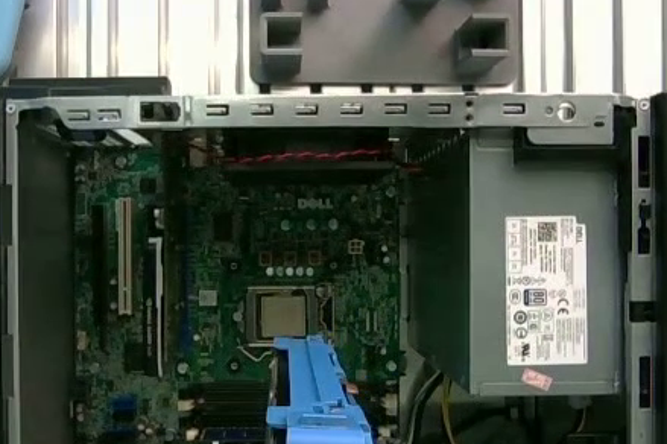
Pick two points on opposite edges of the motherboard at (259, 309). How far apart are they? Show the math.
Actual size: about 24.4 cm
Endpoints: (75, 308), (399, 310)
Size in pixels = sqrt((399 - 75)^2 + (310 - 308)^2) = 324 px
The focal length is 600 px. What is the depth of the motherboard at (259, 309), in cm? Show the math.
Distance from the camera = focal length * actual size / size in pixels = 600 * 24.4 / 324 = 45.2 cm
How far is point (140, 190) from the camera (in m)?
0.450
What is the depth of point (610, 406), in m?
0.324
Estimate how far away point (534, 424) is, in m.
0.461
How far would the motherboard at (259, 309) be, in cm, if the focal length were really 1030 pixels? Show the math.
Distance from the camera = focal length * actual size / size in pixels = 1030 * 24.4 / 324 = 77.6 cm
